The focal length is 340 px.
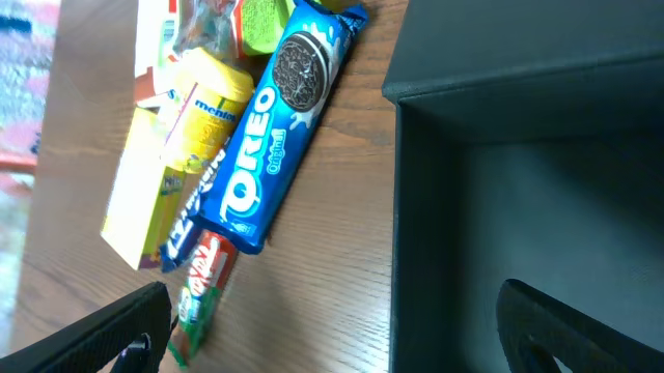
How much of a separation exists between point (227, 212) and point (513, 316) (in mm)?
191

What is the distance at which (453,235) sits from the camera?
0.587ft

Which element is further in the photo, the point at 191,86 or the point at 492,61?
the point at 191,86

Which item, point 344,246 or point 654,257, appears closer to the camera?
point 654,257

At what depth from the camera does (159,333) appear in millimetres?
91

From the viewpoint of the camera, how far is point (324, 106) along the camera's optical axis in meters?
0.243

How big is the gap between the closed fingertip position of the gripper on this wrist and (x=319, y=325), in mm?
145

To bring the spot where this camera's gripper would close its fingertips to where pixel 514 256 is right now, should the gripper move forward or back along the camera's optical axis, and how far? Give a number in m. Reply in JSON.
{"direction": "forward", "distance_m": 0.071}

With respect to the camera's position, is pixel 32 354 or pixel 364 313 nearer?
pixel 32 354

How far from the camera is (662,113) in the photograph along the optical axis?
4.76 inches

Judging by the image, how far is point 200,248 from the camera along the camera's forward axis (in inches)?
10.66

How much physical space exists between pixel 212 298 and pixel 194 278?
0.92 inches

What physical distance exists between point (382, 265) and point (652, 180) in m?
0.132

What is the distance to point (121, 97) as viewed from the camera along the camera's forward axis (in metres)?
0.432

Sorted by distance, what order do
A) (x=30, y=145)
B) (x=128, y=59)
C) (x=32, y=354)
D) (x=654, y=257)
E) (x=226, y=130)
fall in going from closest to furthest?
(x=32, y=354)
(x=654, y=257)
(x=226, y=130)
(x=128, y=59)
(x=30, y=145)

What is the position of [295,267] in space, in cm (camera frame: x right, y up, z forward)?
(-2.4, -6.0, 24.3)

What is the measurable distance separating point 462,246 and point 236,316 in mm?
188

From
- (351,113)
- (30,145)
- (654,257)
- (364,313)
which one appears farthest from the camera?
(30,145)

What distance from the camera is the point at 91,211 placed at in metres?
0.446

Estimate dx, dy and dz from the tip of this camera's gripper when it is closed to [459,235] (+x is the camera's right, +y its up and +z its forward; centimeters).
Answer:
(7.0, 0.7, 8.6)

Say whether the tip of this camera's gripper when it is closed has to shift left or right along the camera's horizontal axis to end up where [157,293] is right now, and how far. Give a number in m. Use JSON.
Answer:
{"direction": "left", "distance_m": 0.046}

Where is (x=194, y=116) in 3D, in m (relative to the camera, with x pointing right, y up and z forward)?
(-0.101, 0.051, 0.252)

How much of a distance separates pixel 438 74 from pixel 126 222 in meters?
0.334

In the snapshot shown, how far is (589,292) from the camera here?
0.484 feet

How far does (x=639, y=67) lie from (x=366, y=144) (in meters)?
0.143

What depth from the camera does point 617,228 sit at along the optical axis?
0.144 m

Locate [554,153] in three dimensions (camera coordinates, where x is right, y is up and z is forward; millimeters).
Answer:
(108, 15, 160)
